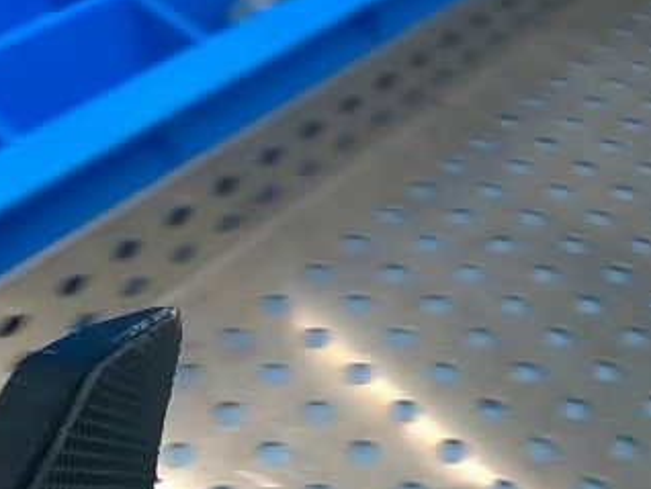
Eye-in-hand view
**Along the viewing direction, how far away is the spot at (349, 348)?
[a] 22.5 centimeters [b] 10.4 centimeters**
[a] 22.5 centimeters

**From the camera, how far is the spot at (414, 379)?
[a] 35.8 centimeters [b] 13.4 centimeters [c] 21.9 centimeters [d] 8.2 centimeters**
[c] 21.9 centimeters

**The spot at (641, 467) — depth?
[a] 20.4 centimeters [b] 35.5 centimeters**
[a] 20.4 centimeters

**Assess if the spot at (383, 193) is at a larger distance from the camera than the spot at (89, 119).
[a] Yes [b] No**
[a] Yes

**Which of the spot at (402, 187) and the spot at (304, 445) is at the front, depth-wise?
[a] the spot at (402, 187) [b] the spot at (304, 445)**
[b] the spot at (304, 445)

